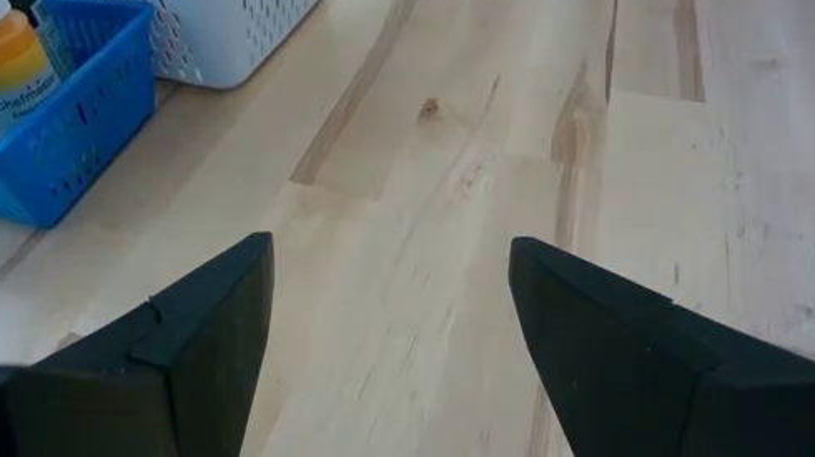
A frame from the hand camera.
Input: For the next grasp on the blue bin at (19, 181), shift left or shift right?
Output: Left, I think.
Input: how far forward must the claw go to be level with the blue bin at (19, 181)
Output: Around 95 millimetres forward.
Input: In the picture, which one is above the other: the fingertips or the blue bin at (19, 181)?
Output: The blue bin at (19, 181) appears above the fingertips in the picture.
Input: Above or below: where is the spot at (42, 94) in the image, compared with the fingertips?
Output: In the image, the spot at (42, 94) is above the fingertips.
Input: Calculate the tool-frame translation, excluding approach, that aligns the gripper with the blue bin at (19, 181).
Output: The gripper should go 136 millimetres left and 22 millimetres down.
